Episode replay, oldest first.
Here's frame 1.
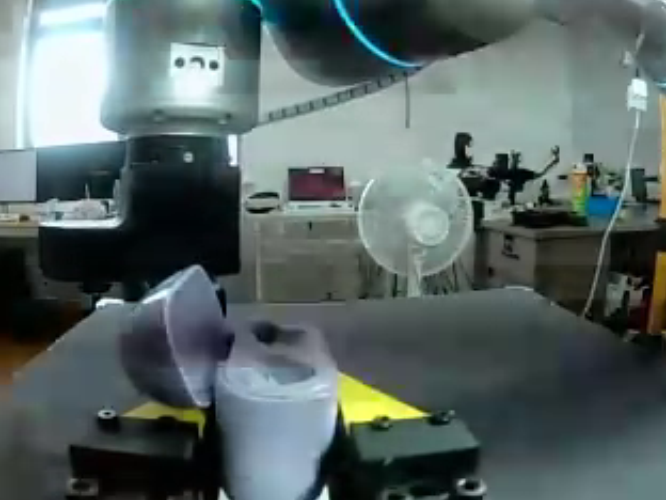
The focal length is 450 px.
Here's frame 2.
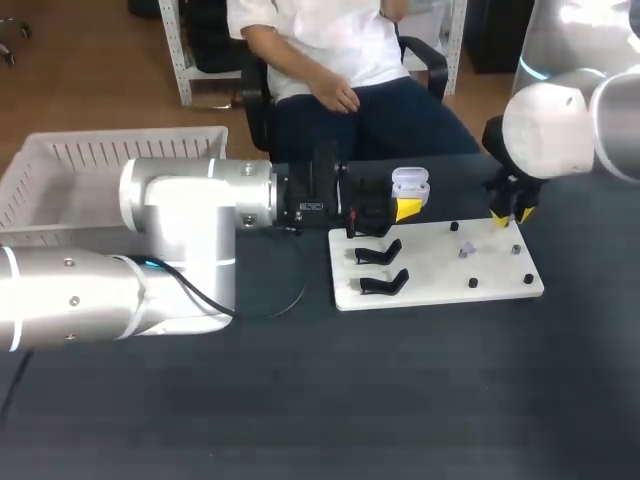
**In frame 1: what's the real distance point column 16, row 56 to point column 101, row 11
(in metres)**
About 0.73 meters.

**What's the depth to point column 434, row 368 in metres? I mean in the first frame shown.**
Roughly 0.44 meters.

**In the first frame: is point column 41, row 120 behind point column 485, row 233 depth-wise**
yes

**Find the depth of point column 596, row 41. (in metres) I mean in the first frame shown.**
2.77 meters.

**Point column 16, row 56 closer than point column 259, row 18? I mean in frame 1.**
no

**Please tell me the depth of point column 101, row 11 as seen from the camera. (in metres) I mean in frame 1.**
Maybe 2.51 meters.

